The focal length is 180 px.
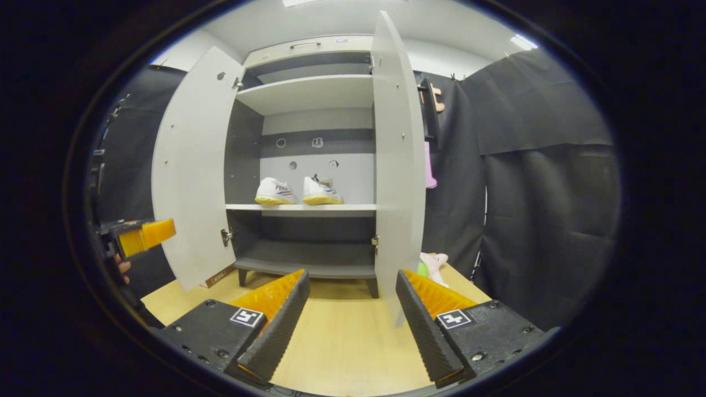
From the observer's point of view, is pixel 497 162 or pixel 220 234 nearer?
pixel 220 234

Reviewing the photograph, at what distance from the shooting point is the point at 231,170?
0.498m

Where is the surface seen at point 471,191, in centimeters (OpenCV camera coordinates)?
(72.7, -5.5, 92.6)

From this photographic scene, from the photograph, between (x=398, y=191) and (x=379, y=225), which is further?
(x=379, y=225)

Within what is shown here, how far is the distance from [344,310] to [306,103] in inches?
33.55

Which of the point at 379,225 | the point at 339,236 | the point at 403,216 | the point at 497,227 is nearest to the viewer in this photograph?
the point at 403,216

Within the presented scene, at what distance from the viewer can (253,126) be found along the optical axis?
615mm

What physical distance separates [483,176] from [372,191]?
0.783 metres

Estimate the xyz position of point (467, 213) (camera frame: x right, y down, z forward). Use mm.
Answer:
(710, 102, 938)

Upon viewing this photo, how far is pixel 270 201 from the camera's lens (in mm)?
422

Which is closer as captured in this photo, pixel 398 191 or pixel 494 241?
pixel 398 191

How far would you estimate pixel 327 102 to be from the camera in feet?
2.083

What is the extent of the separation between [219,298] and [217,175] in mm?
448

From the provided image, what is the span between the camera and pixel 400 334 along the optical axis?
0.299m

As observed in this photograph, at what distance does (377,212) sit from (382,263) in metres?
0.139

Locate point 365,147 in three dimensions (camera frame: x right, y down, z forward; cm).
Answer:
(4.9, -23.6, 70.8)

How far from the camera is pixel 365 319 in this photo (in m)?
0.368

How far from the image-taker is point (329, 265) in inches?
18.73

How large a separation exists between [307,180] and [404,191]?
291mm

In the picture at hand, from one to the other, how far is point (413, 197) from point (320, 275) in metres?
0.360

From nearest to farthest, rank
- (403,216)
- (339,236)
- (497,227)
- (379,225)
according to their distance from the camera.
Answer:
(403,216)
(379,225)
(339,236)
(497,227)

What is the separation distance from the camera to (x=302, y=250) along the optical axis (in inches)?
22.83

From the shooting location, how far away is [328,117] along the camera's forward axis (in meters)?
0.702
